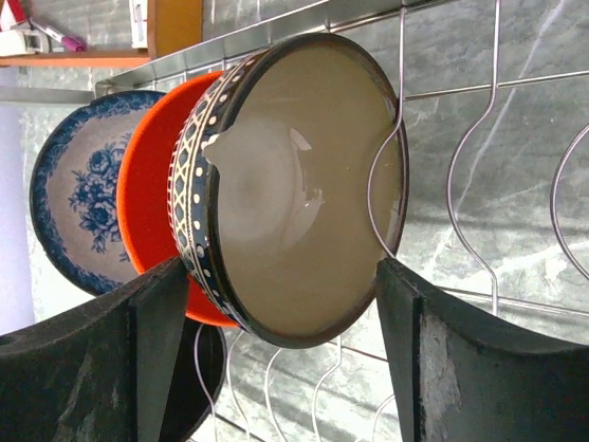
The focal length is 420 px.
<question>How far from the camera would you say point x=466, y=440 is?</question>
<answer>Approx. 7.3 cm.</answer>
<question>How far away does point x=537, y=345 sit from the point where this was shot?</question>
<answer>Approx. 7.0 cm.</answer>
<question>What's the distance between point x=421, y=440 and point x=104, y=265?</question>
<answer>Approx. 19.3 cm.</answer>
<question>What's the distance from my viewpoint to point x=421, y=440?</question>
<answer>Approx. 9.6 cm.</answer>
<question>How much further from the camera does point x=496, y=30 appear to be than point x=271, y=159?</question>
<answer>Approx. 4.0 cm.</answer>
